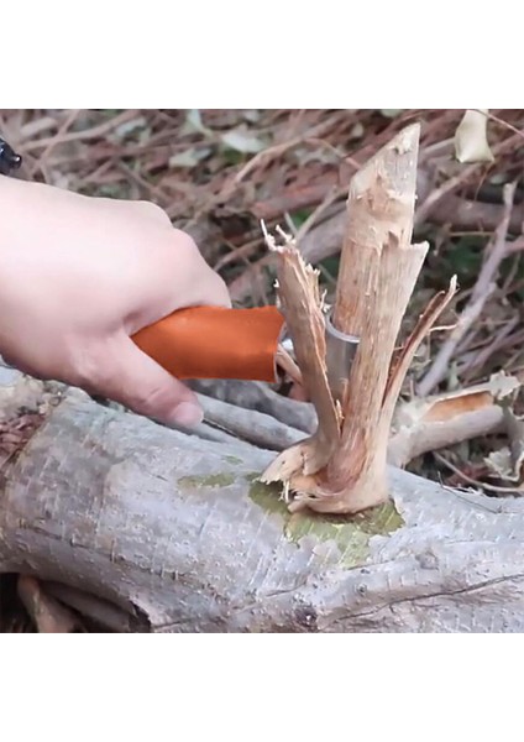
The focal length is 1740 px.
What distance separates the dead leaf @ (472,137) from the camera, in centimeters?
Approximately 87.8 cm.
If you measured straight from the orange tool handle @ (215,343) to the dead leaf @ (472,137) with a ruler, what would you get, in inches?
About 7.3 in.
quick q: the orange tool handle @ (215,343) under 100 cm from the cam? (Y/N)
Y
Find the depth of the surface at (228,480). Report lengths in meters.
It's roughly 0.845 m from the lens.
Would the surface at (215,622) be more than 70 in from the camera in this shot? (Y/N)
N
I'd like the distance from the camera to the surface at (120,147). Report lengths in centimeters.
88.3 cm from the camera.
